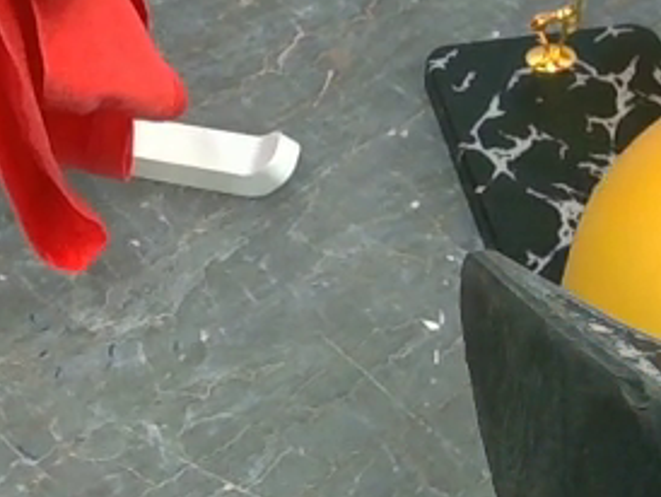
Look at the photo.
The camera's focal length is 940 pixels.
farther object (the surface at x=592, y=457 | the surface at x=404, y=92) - the surface at x=404, y=92
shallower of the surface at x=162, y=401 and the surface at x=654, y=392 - the surface at x=654, y=392
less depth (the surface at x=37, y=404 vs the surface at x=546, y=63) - the surface at x=37, y=404
